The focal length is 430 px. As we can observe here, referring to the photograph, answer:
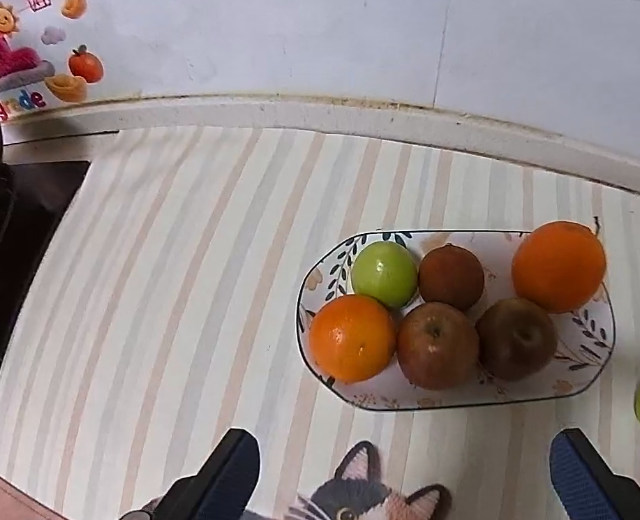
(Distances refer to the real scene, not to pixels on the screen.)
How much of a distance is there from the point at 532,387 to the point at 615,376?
0.10m

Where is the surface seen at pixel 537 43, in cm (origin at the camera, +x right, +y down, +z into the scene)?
(18.7, -20.9, 32.4)

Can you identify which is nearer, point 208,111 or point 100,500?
point 100,500

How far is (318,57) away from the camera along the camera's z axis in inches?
16.28

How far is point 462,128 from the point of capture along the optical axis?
1.409ft

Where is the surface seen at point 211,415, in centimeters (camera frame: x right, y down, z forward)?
(-9.7, 12.8, 34.0)

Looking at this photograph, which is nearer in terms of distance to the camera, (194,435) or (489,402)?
(489,402)

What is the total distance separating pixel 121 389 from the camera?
0.36m

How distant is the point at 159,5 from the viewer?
15.01 inches

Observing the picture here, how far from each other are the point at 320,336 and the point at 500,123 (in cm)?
30.1

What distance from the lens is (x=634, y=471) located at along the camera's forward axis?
0.26 meters

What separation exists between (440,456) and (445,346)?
0.10m

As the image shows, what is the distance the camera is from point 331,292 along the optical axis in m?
0.37

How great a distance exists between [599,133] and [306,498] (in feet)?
1.51

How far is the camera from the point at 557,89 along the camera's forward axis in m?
0.36

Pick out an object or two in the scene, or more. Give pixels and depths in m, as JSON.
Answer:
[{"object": "striped mat", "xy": [190, 275], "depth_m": 0.412}]

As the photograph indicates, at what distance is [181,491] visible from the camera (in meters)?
0.08

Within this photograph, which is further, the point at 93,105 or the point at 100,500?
the point at 93,105
